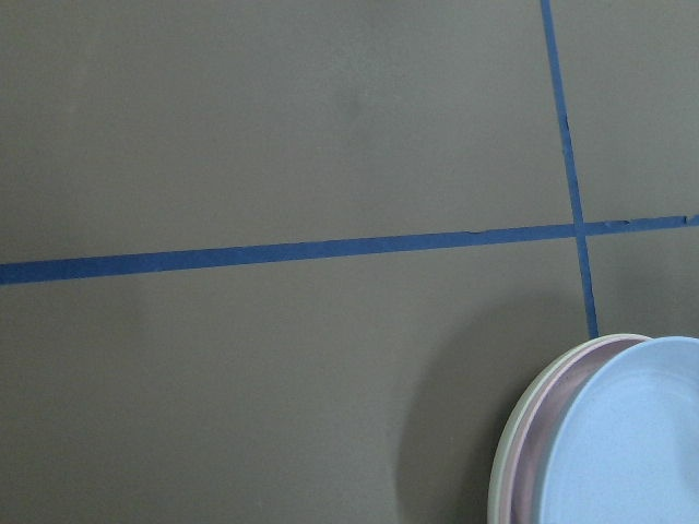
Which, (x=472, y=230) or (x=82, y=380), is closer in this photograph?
(x=82, y=380)

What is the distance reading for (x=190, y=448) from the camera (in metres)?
0.261

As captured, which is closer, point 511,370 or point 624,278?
point 511,370

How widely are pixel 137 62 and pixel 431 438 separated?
0.273 m

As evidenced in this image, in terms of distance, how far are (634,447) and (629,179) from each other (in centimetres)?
20.3

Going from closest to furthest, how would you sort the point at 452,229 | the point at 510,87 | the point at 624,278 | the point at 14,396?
the point at 14,396 → the point at 452,229 → the point at 510,87 → the point at 624,278

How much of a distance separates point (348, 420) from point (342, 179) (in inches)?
5.63

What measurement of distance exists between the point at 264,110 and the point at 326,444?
194 millimetres

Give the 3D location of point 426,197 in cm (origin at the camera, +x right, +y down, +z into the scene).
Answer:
(5.0, -4.4, 32.9)

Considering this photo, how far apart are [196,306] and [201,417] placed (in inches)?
2.28

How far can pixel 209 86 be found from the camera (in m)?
0.281

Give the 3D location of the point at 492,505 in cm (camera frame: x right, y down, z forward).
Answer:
(8.5, 14.5, 30.4)

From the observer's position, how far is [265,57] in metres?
0.295

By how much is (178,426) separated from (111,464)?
34mm

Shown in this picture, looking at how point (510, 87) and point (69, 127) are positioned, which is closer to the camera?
point (69, 127)

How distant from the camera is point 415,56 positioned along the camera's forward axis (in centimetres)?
33.5

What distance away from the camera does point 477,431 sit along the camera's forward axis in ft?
1.077

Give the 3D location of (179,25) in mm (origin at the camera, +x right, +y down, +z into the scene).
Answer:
(-93, -131, 278)

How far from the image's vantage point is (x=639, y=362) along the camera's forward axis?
0.349 m

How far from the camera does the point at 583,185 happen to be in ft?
1.261

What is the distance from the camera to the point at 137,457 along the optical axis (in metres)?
0.251

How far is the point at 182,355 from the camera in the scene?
10.37 inches

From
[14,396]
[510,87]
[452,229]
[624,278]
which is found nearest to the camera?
[14,396]
